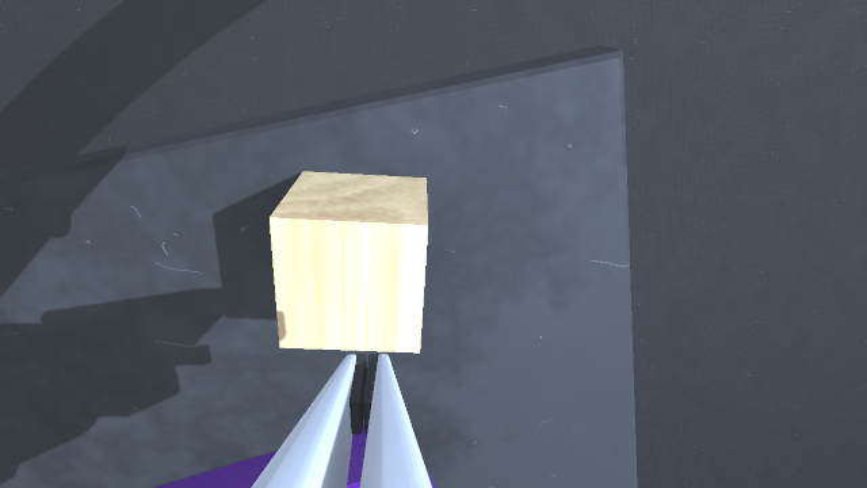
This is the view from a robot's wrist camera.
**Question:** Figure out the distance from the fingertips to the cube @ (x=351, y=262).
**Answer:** 4.7 centimetres

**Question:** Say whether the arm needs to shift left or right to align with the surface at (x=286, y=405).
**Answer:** left

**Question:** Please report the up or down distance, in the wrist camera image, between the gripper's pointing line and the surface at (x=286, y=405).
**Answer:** down 9.5 centimetres

